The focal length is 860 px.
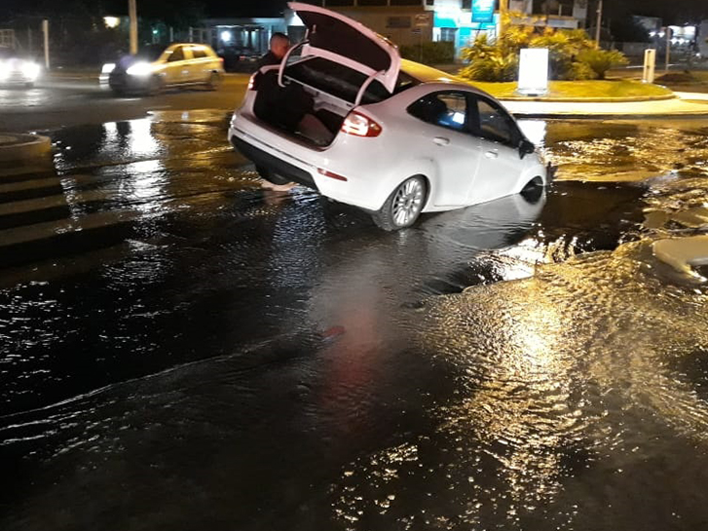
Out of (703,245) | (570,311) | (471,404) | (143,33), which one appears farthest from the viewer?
(143,33)

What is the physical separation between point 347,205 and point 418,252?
1493 millimetres

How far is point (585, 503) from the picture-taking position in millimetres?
3977

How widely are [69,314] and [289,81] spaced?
3.91m

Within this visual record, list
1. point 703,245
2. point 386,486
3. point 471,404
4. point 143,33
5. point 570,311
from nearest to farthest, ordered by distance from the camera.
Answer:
point 386,486 < point 471,404 < point 570,311 < point 703,245 < point 143,33

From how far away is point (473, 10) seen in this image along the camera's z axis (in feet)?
185

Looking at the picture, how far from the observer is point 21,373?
17.7 ft

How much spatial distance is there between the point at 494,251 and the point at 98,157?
8205 millimetres

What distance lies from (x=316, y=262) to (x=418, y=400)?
3.08m

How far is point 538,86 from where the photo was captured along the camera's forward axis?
94.2 feet

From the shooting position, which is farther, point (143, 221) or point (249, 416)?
point (143, 221)

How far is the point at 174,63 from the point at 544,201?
70.4 feet

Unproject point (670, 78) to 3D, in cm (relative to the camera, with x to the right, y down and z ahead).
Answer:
(1651, -976, 4412)

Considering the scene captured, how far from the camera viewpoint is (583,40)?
109 ft

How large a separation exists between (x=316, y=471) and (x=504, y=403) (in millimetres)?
1338

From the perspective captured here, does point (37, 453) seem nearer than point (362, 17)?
Yes

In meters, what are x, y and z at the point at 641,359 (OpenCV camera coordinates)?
(1.94, 0.63, 5.71)

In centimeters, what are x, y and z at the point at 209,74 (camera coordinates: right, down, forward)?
(-522, -693, 3119)

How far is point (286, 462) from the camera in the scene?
4.34m

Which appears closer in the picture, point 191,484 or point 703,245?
point 191,484

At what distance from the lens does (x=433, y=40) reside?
186 ft

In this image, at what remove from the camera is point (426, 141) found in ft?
28.7

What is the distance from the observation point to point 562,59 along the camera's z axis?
32.2 m
